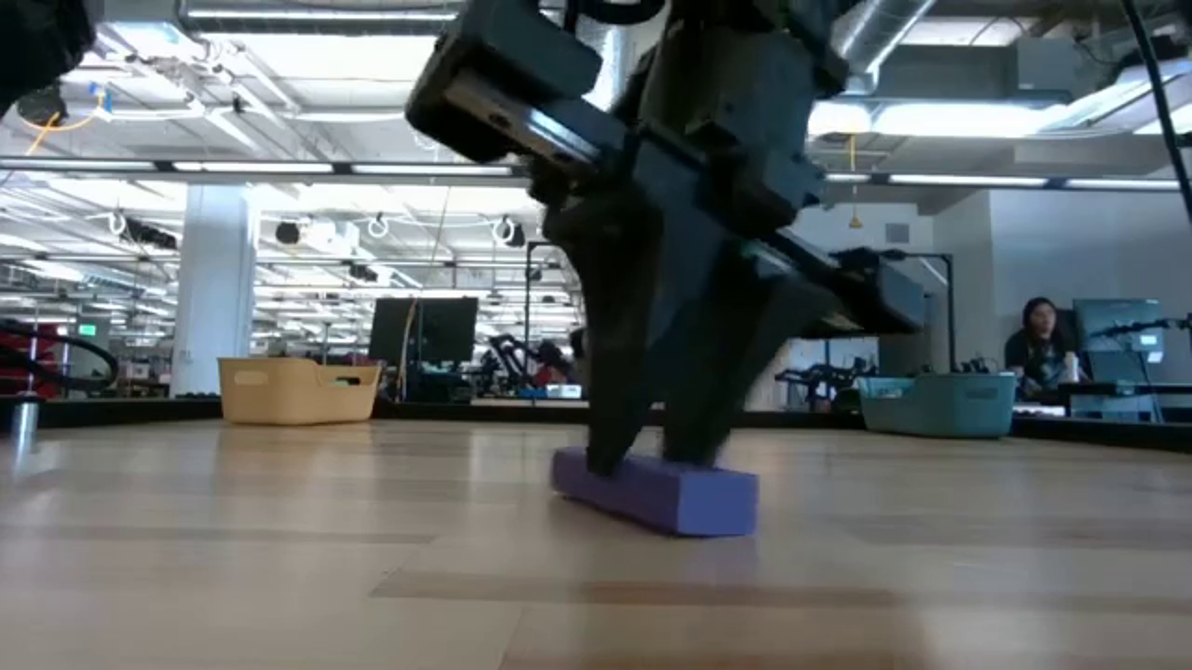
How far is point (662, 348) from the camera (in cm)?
16.7
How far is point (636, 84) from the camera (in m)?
0.22
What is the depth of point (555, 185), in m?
0.24
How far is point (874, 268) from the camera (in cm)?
20.3
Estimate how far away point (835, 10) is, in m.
0.20
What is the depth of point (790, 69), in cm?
18.3
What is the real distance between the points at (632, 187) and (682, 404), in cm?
7.0
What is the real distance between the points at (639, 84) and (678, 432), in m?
0.12
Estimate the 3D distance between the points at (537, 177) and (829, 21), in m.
0.11
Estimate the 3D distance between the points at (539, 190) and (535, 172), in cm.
1.0
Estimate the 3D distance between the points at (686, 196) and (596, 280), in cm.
3.8
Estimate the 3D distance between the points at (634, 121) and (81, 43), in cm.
58.9
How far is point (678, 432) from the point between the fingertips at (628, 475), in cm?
2.0
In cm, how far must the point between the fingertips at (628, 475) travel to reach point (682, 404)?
2.8
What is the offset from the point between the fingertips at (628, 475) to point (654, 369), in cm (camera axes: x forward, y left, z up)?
-1.5, -0.6, 3.3
